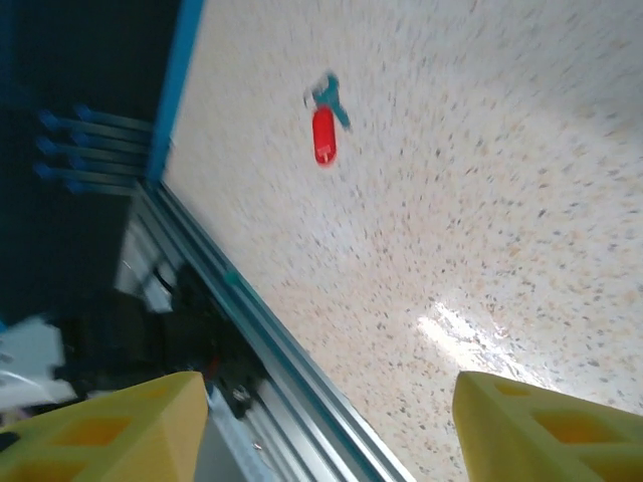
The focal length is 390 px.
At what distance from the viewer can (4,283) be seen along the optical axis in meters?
0.59

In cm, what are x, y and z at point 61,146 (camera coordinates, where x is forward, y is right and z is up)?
(54.1, -36.3, 13.8)

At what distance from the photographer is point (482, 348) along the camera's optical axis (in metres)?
0.23

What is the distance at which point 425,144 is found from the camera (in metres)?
0.25

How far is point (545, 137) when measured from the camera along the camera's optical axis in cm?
20.3

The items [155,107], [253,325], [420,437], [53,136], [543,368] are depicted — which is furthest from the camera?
[155,107]

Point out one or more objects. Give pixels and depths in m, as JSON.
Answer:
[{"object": "key", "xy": [322, 136], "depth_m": 0.322}]

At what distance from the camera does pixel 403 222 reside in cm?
26.7

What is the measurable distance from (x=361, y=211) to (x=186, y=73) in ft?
1.21

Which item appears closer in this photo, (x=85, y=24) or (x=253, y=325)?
(x=253, y=325)

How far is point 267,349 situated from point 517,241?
25.0 centimetres

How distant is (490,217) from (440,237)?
0.03 metres

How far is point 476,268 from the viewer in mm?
229

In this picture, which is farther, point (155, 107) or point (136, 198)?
point (136, 198)

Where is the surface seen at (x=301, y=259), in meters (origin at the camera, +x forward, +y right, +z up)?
(0.342, -0.018, -0.013)

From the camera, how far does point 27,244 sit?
580mm

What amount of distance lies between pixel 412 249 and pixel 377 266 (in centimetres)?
3.2

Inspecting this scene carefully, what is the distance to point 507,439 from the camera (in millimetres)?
67
